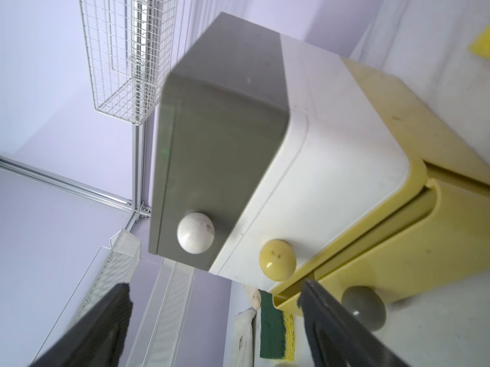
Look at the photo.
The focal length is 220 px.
In the eye-in-hand camera, the up/down gap between the gripper's aim and the knob is 2.5 inches down.
Relative to the jaws, the side-to-side position of the knob is 4.4 inches right.
